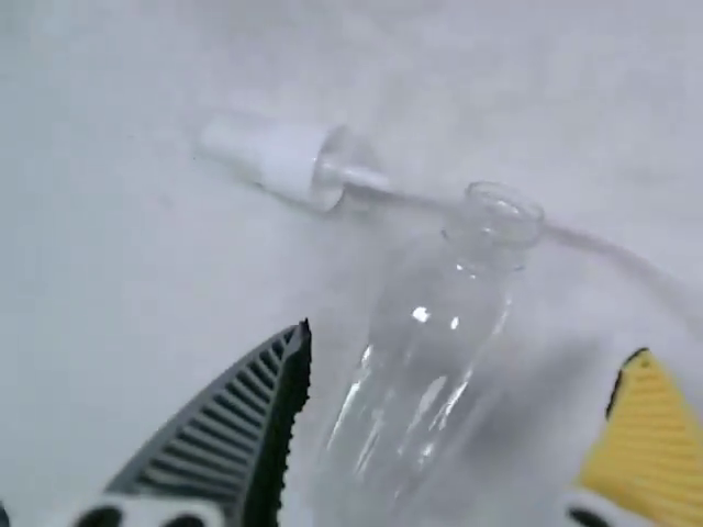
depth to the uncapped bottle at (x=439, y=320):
156 mm.
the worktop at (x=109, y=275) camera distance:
235 mm.
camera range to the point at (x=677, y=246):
117 mm.
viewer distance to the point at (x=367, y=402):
187 mm.
